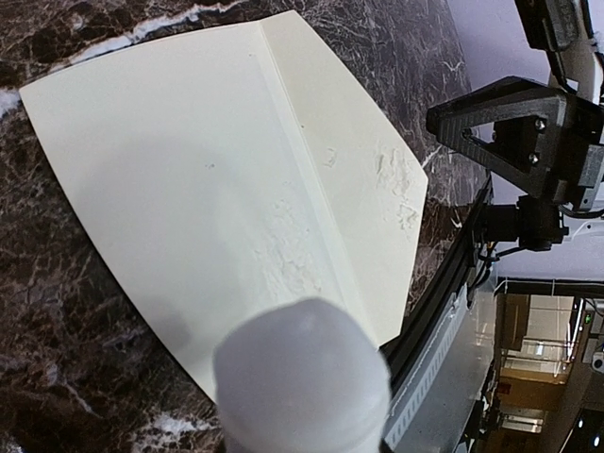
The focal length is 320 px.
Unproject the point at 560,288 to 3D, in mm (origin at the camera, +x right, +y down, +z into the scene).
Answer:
(636, 144, 583)

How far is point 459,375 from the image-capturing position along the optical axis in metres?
0.43

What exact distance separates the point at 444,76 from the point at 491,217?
238 millimetres

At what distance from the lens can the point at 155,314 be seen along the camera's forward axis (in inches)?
3.98

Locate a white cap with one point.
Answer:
(302, 377)

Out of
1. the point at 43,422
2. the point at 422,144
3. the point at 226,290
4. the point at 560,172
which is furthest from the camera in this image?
the point at 422,144

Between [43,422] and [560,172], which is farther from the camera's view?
[560,172]

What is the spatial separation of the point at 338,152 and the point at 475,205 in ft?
1.32

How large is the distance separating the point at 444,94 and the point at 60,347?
1.447 ft

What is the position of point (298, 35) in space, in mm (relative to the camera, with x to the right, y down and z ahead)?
(3, -104, 155)

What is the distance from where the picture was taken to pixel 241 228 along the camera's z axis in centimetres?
12.8

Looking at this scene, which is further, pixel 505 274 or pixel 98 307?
pixel 505 274

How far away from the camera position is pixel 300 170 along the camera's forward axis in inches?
6.06

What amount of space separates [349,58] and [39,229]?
20.0cm

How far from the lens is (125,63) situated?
9.1cm

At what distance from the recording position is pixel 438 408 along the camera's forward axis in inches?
13.65

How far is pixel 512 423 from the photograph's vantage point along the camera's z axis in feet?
12.46

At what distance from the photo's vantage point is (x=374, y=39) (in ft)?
0.73
